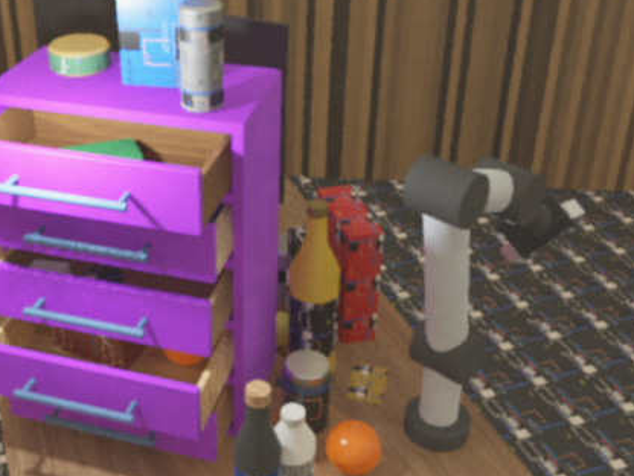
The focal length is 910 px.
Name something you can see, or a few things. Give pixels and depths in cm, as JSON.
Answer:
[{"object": "jar", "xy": [308, 386], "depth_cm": 130.9}, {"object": "card", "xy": [368, 383], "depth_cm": 146.8}, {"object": "can", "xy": [80, 55], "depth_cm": 117.7}]

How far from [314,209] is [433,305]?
0.23 meters

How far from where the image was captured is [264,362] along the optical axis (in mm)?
1415

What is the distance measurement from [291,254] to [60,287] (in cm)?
45.1

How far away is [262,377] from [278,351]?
10.9 cm

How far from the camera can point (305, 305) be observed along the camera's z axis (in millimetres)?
1392

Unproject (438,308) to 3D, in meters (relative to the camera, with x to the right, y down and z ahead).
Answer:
(0.157, 0.092, 1.224)

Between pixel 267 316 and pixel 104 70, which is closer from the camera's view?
pixel 104 70

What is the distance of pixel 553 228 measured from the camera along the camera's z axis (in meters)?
1.36

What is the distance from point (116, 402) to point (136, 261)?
0.622 feet

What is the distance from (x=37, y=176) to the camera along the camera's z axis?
41.53 inches

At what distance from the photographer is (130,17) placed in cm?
112.8

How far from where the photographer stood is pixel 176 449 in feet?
4.23

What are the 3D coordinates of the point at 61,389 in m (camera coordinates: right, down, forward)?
(-0.340, 0.203, 1.192)

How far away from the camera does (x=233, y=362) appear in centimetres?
127.5

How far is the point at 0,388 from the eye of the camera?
4.002 feet
